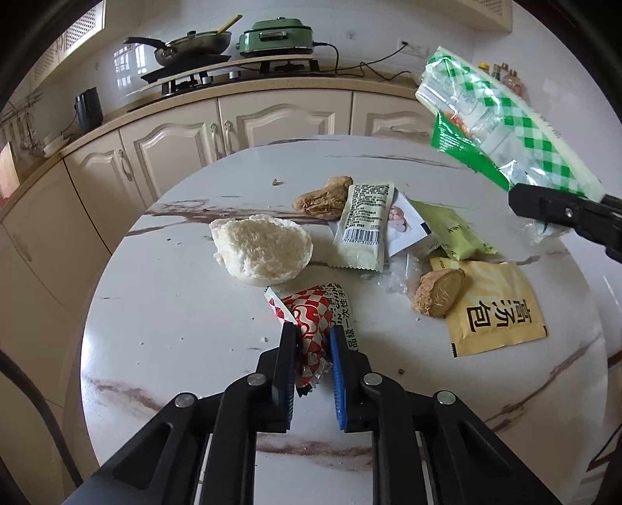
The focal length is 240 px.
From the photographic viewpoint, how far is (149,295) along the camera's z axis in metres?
0.14

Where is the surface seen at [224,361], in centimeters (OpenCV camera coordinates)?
(-4.8, 4.8, 11.9)

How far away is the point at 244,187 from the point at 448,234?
7.82 inches

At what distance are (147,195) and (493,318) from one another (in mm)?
1025

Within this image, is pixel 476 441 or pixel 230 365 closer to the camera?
pixel 476 441

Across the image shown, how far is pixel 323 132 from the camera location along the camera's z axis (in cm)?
65.6

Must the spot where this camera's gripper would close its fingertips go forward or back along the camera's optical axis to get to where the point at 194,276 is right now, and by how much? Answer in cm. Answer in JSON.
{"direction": "forward", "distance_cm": 2.7}

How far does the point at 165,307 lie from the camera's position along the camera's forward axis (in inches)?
5.50

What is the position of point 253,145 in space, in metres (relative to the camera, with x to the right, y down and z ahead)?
(-0.186, -0.396, 0.669)

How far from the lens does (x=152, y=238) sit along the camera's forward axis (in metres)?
0.19

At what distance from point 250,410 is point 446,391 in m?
0.07

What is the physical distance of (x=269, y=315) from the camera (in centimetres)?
13.9

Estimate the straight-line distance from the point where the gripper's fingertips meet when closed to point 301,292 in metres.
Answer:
0.03

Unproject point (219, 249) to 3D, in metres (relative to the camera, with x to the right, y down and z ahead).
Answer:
(-0.054, -0.013, 0.133)

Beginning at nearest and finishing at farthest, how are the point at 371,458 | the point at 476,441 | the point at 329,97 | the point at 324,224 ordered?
the point at 476,441 < the point at 371,458 < the point at 324,224 < the point at 329,97

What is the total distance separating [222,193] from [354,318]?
0.18 m

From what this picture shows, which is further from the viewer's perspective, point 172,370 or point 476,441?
point 172,370

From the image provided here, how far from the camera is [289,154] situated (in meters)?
0.29

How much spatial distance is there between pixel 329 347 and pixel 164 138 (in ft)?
2.75

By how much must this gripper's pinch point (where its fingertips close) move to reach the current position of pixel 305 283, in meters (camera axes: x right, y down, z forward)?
(-0.004, -0.028, 0.024)

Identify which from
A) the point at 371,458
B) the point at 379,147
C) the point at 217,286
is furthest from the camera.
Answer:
the point at 379,147

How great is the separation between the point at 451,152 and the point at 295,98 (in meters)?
0.62

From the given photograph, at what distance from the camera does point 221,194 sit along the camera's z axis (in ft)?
0.75

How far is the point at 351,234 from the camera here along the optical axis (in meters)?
0.16

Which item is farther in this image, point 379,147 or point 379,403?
point 379,147

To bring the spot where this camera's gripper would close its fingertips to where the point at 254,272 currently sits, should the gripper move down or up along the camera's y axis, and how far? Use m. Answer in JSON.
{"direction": "up", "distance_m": 0.035}

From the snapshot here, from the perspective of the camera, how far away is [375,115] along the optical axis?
614 mm
